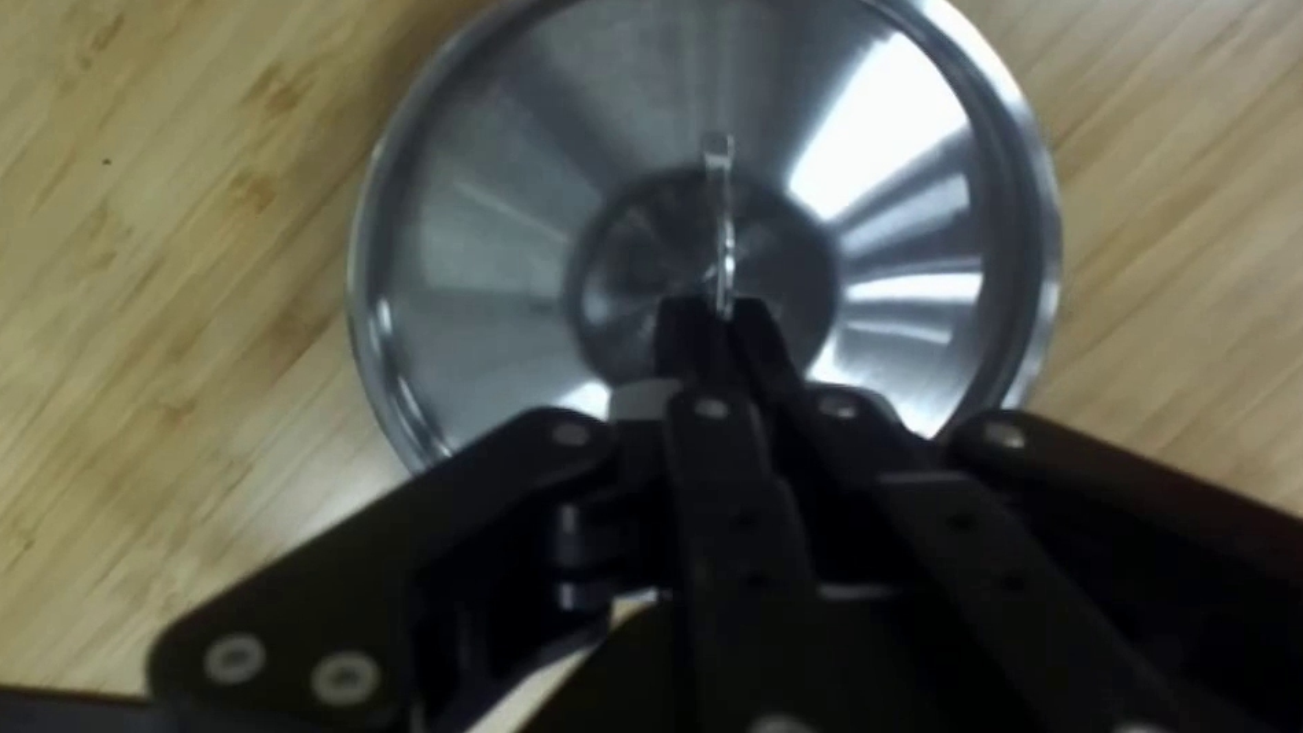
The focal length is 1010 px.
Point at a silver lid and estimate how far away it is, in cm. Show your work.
Position in the image: (721, 89)
Endpoints: (358, 210), (1050, 167)
Apparent size = √((1050 - 358)² + (210 - 167)²) = 693 px
Physical size ≈ 11.6 cm
Depth = focal length × physical size / apparent size = 1010 × 11.6 / 693 = 16.9 cm
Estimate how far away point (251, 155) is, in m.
0.186
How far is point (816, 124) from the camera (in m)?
0.169
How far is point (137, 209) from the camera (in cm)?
18.8
